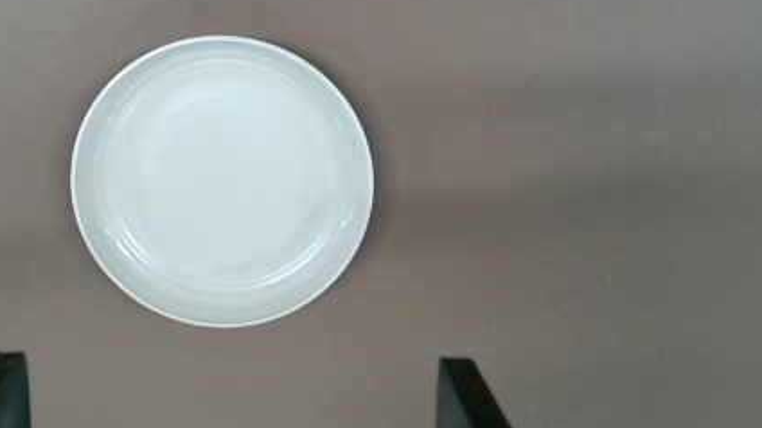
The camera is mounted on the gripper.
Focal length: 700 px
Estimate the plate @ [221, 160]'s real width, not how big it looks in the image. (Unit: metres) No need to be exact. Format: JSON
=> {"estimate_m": 0.20}
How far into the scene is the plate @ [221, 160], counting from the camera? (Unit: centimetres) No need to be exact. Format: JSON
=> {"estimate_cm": 48}
